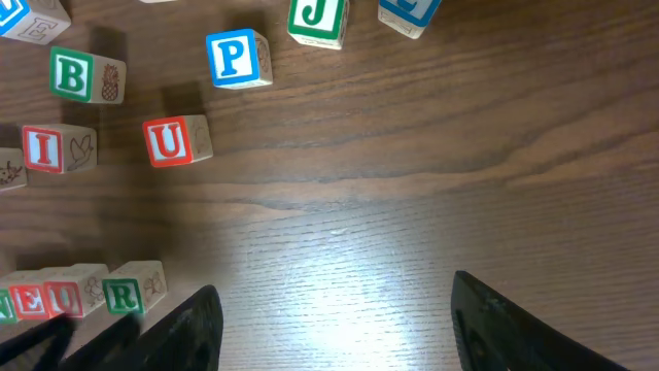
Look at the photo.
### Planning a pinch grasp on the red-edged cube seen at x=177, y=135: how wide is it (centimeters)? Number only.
4.0

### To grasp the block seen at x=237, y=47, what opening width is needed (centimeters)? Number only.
3.6

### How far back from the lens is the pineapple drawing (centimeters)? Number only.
22.5

